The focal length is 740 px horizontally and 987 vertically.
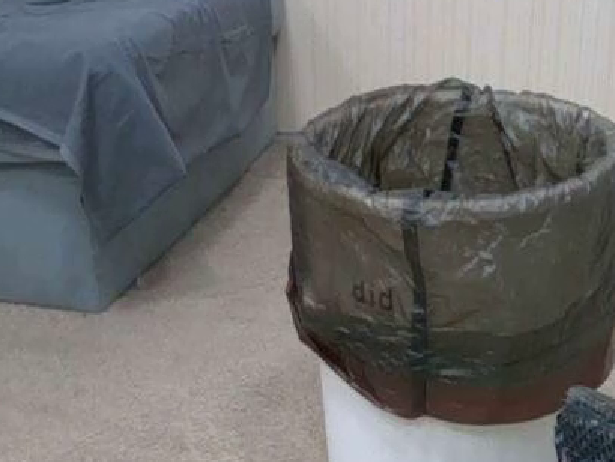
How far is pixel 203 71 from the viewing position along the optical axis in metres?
1.253

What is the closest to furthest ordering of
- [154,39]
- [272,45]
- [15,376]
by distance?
[15,376] → [154,39] → [272,45]

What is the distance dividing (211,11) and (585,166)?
0.812 metres

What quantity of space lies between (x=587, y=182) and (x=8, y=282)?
2.934 feet

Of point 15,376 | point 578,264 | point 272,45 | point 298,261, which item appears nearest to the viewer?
point 578,264

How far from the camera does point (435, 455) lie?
590 mm

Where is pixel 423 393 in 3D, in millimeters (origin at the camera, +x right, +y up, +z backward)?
(86, -93, -563)

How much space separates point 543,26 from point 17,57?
1050mm

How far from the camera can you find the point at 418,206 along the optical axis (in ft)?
1.707

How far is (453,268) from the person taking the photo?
0.524 meters

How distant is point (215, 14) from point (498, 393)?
0.903 meters

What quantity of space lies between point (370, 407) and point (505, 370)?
0.380ft

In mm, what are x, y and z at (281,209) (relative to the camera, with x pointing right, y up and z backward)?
(-53, 28, -1399)

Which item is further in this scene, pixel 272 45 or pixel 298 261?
pixel 272 45

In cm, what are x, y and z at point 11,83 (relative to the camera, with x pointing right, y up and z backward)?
(-41.8, 15.7, -100.9)

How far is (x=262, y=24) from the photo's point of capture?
1.536 m

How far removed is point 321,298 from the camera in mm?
614

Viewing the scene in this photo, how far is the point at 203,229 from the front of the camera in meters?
1.339

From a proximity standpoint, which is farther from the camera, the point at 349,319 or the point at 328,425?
the point at 328,425

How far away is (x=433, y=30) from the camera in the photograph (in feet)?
5.406

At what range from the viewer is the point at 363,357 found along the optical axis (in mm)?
590

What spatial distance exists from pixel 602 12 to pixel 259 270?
816 mm
